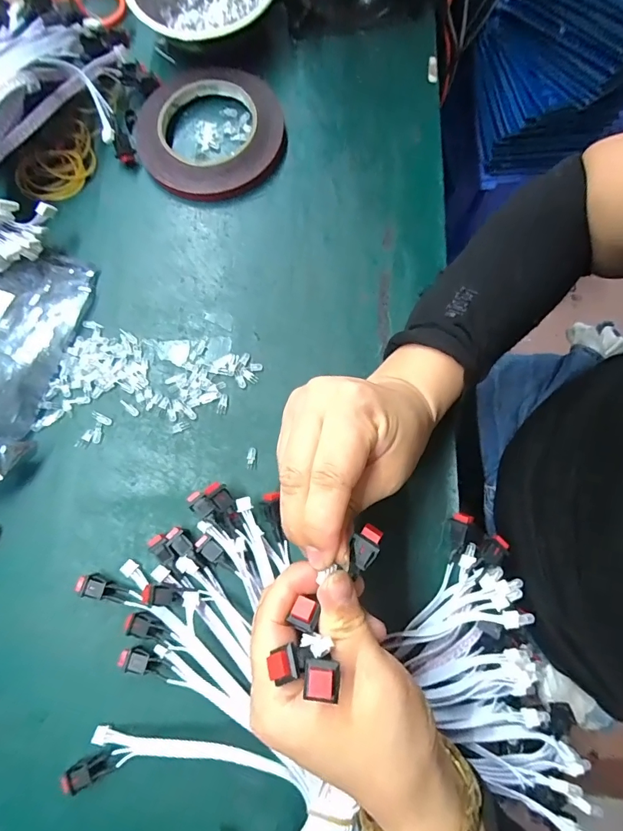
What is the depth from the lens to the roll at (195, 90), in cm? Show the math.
Opposite edges: (134, 133), (286, 133)
True size across the line of sight ≈ 12.7 cm
Apparent size = 286 − 134 = 152 px
Focal length ≈ 420 px
Depth = focal length × true size ÷ apparent size = 420 × 12.7 ÷ 152 = 35.1 cm
